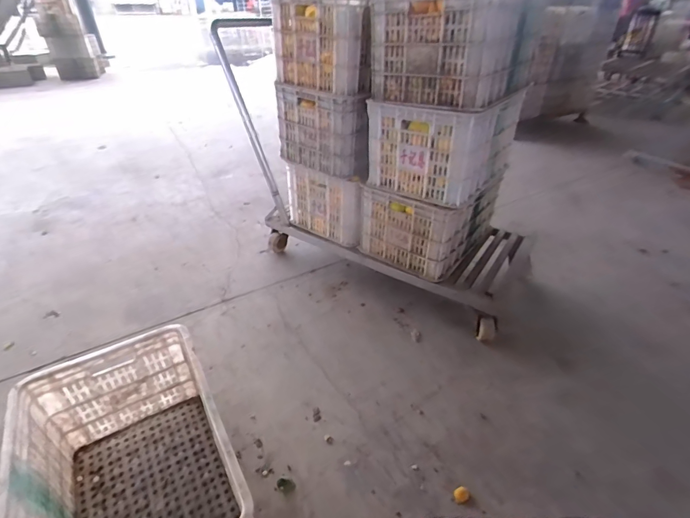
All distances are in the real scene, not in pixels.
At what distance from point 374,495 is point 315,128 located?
1.11 m

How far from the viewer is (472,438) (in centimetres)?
100.1

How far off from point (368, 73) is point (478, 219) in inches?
28.91

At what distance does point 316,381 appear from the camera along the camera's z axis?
3.753 feet

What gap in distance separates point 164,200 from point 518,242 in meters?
1.91

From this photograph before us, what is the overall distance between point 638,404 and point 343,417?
0.85m

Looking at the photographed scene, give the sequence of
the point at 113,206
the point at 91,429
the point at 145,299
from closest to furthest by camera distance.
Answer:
the point at 91,429
the point at 145,299
the point at 113,206

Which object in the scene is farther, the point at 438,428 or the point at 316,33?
the point at 316,33

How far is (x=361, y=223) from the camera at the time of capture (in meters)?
1.39

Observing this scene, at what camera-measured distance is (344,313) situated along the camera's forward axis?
1392 mm

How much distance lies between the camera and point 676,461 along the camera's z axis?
99.1 centimetres

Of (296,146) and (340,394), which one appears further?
(296,146)

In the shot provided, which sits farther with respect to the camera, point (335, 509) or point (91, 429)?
point (91, 429)

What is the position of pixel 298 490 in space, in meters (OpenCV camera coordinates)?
(-0.109, 0.549, 0.891)

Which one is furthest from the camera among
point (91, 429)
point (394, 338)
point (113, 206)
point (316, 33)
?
point (113, 206)

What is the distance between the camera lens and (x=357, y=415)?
1.05 m

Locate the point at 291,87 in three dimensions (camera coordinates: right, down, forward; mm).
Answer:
(-183, -591, 1300)

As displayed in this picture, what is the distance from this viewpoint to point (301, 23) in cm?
115.8

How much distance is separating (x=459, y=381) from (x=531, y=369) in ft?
0.79

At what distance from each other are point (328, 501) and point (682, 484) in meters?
0.91

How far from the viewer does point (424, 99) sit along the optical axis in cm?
104.0

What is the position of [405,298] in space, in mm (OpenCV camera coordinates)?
(227, 148, 1407)

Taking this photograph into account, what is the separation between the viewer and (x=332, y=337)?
127.4cm
